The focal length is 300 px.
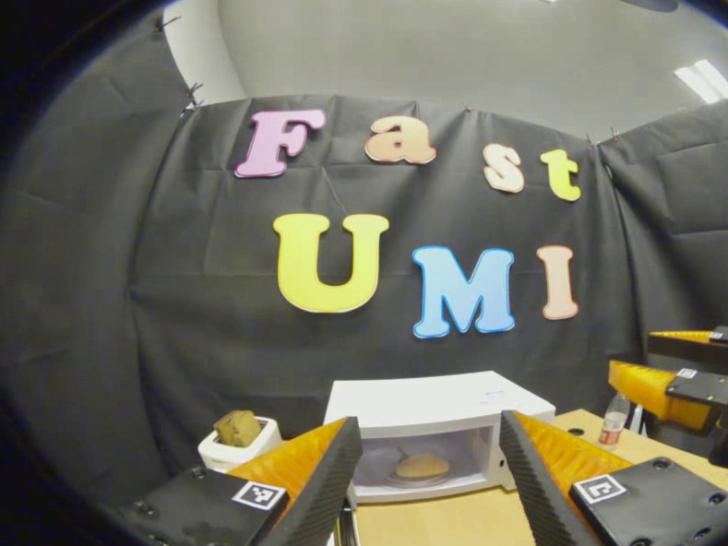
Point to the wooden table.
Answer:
(445, 540)

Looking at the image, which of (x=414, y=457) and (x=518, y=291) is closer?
(x=414, y=457)

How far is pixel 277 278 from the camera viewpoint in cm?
85.7

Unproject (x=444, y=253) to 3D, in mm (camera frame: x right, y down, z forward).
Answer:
(253, -73, 908)

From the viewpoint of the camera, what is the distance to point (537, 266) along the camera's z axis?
3.068 feet

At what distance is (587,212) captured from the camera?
3.199 feet

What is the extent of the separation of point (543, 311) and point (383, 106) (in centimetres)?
106.9

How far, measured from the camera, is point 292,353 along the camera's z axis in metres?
0.822

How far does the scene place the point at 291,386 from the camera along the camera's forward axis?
800mm

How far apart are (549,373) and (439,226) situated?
743mm

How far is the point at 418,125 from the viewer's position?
958 mm

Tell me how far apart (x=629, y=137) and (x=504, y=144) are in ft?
2.139

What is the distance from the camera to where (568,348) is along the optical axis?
893mm

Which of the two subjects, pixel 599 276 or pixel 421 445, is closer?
pixel 421 445

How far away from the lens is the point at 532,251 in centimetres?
94.0

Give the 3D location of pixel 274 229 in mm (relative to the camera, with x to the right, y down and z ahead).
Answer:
(-282, -154, 881)

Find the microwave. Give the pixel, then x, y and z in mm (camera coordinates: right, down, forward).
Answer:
(435, 407), at (125, 290, 493)

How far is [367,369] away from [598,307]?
3.131ft

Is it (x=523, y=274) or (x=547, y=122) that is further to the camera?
(x=547, y=122)
